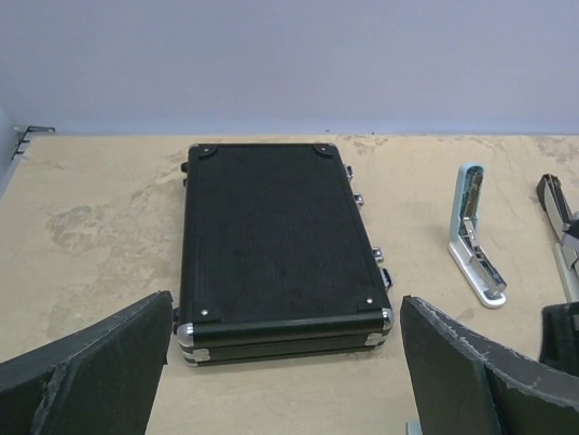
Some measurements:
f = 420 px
[request] How far off is the point at column 439, row 178 from whoever took this picture in meters?
[reply] 0.656 m
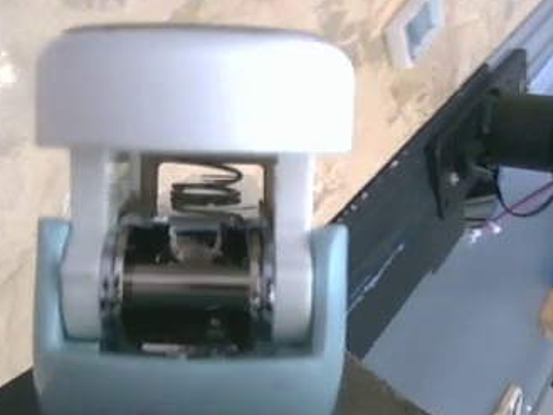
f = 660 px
[request] How far off is the stapler at column 194, row 105 from whoever took this picture in meters?
[reply] 0.065 m
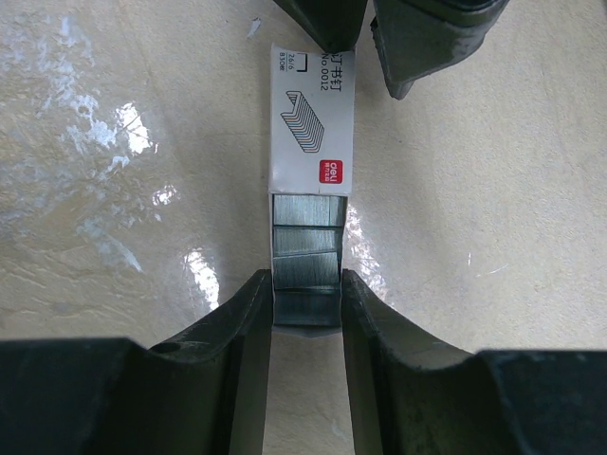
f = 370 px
[request] How far off is the beige marbled counter at column 493, row 237 from whoever took this picture in meters?
[reply] 0.162 m
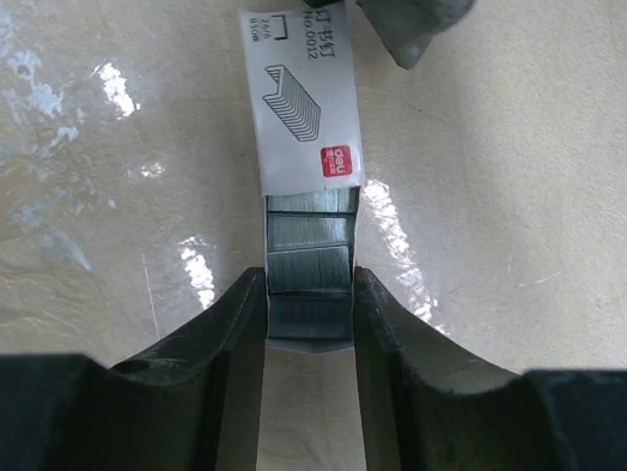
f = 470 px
[request] How far off is the staples at column 308, row 243 from whoever took this picture in meters?
[reply] 0.138 m
